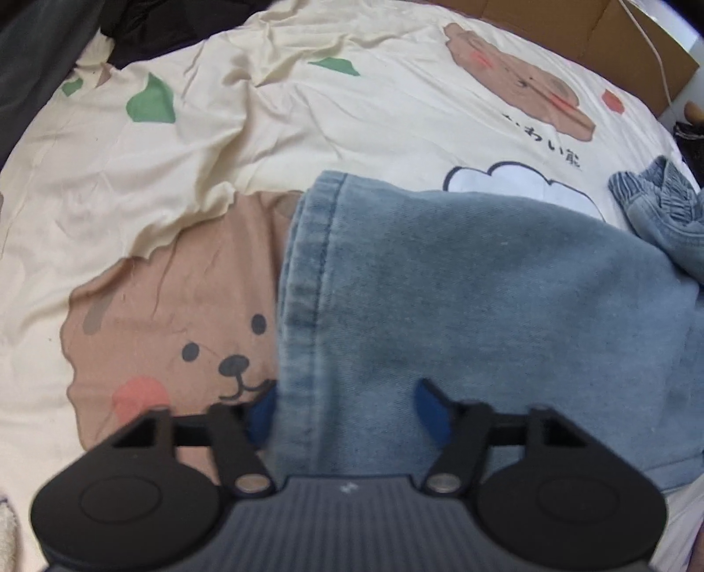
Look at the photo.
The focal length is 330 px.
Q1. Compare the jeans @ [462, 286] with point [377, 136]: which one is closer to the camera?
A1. the jeans @ [462, 286]

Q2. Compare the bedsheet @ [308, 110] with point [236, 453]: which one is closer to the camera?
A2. point [236, 453]

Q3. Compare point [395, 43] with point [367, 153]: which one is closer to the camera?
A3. point [367, 153]

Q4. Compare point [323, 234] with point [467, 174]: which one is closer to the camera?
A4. point [323, 234]

